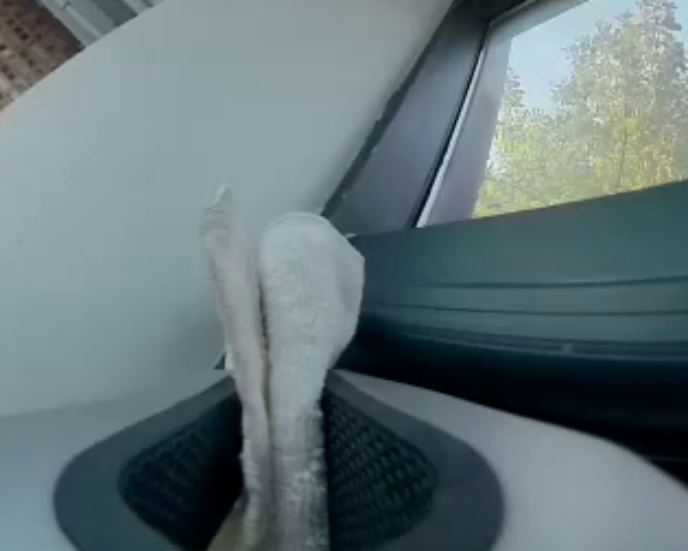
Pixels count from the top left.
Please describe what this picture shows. A white, fuzzy piece of cloth stands between two dark, textured gripper pads in front of a pale surface, with a window and trees visible at the upper right.
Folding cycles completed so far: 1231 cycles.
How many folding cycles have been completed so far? A total of 1231 cycles have been completed.
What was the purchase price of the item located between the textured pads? The photo cannot show that.
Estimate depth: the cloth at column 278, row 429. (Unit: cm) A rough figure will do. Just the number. 10
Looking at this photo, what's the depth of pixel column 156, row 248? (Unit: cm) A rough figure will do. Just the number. 22
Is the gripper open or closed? Closed on the cloth.
